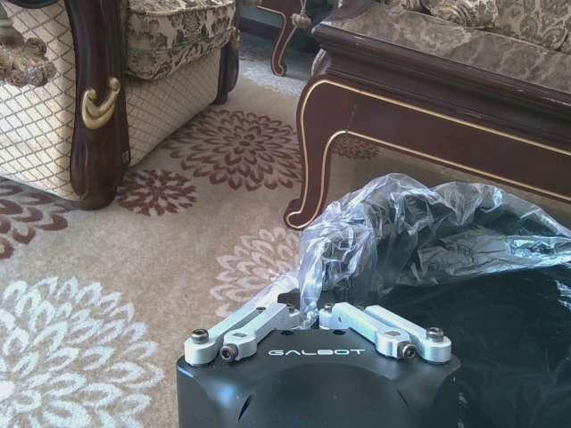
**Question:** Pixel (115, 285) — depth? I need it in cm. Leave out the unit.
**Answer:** 70.8

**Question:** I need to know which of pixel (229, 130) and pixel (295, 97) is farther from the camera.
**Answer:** pixel (295, 97)

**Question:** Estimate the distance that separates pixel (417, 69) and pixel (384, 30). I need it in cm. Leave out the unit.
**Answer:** 16.0

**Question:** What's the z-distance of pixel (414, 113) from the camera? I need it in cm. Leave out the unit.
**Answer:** 71.9

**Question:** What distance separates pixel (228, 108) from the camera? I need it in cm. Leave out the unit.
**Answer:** 148.5

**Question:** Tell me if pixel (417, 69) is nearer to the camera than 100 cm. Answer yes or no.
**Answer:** yes

